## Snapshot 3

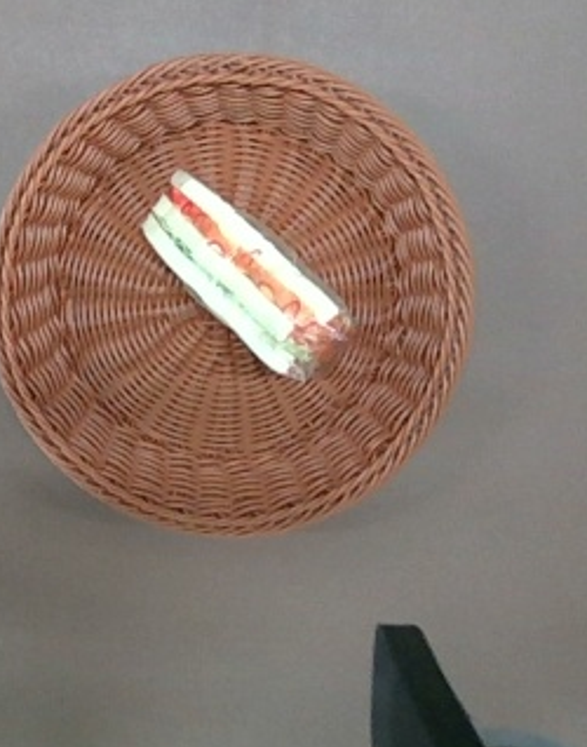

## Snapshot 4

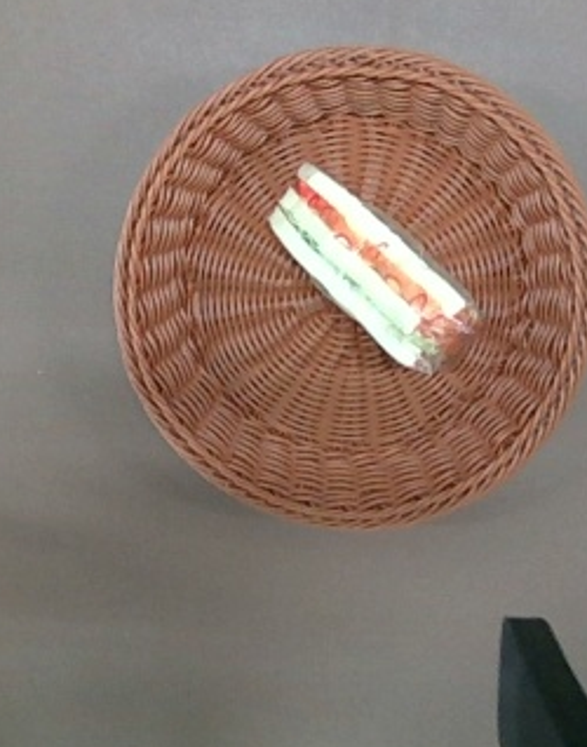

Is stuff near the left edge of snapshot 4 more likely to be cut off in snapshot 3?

yes

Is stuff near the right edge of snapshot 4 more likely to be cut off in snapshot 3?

no

